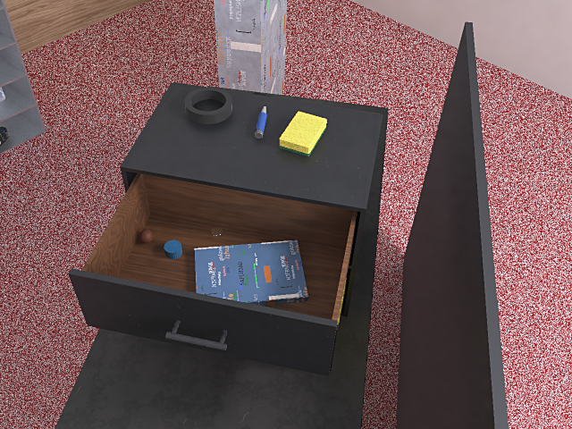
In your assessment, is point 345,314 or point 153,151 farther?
point 345,314

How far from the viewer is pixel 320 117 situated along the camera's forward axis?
4.155ft

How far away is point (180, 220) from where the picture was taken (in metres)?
1.317

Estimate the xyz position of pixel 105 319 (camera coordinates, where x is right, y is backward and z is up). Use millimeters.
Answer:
(-324, -1097, -189)

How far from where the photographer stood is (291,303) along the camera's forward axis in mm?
1174

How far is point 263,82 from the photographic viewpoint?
2.534 metres

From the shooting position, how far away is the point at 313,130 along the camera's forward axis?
1235mm

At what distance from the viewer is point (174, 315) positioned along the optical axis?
3.407ft

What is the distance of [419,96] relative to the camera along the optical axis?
3200 millimetres

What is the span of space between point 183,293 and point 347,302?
45.9cm

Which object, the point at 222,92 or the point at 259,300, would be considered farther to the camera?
the point at 222,92

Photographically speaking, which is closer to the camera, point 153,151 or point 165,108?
point 153,151

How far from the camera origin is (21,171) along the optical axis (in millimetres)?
2724

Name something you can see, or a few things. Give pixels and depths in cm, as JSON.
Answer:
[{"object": "sponge", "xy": [303, 133], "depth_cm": 122.8}]

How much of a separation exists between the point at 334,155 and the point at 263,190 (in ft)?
0.574

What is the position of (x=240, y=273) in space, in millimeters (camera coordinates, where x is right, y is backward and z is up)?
(-89, -1201, -115)

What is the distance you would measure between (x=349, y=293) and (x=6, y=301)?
149.3cm

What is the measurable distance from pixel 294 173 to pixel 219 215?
203mm
